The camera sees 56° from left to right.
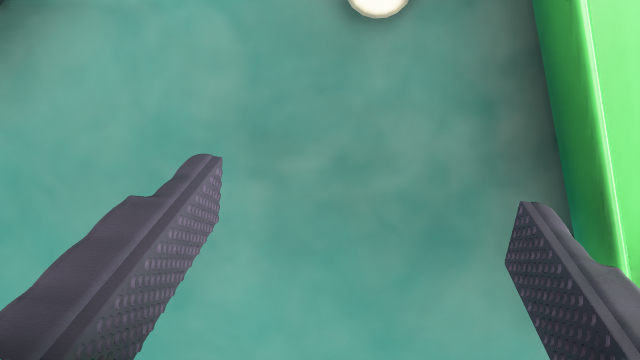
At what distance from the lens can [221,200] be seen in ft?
0.847

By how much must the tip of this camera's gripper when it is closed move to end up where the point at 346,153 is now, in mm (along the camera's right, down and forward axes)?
(-5, -21, 40)

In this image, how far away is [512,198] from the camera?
24.8 centimetres

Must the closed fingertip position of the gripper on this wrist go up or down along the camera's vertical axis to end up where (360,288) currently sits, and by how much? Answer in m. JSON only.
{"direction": "down", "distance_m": 0.037}

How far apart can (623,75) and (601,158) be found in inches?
2.25

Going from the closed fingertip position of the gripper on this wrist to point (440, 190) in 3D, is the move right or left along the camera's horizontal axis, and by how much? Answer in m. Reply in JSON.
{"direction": "right", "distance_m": 0.034}

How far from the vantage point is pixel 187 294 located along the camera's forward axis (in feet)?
0.899

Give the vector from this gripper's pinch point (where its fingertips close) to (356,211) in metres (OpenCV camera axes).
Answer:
(0.000, 0.003, 0.048)

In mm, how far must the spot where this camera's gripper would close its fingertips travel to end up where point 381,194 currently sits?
46

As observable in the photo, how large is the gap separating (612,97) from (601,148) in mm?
54

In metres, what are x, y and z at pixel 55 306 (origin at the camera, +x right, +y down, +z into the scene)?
(-0.048, 0.023, 0.108)

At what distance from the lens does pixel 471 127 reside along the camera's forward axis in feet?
0.787

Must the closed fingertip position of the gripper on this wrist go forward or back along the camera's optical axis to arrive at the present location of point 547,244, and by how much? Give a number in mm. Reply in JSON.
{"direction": "back", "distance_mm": 37}

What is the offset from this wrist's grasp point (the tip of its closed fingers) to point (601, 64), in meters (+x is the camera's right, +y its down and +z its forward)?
(0.089, -0.053, 0.016)

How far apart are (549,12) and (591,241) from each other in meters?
0.084

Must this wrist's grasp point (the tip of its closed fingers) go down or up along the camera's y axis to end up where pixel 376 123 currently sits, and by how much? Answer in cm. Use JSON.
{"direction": "up", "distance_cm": 3.3}

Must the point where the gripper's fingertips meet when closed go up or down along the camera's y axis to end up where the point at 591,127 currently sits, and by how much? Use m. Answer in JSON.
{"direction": "up", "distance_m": 0.027}

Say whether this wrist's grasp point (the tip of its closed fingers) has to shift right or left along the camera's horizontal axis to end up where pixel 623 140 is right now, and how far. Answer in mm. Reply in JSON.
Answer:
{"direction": "right", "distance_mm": 101}

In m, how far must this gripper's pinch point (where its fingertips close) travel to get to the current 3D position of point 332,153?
0.047

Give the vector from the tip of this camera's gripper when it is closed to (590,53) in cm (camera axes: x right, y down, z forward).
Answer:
(6.3, -4.7, -3.2)
